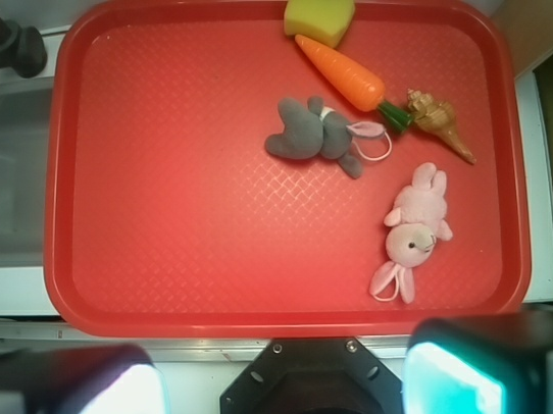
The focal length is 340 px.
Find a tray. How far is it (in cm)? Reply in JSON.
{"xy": [182, 256], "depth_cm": 28.4}
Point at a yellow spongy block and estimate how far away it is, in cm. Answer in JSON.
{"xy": [318, 18], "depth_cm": 27.0}
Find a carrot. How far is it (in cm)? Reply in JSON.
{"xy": [344, 74], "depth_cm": 27.0}
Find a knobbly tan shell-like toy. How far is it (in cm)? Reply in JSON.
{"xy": [441, 122], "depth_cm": 26.6}
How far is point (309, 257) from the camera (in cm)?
28.2
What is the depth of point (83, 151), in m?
0.292
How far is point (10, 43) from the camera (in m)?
0.273
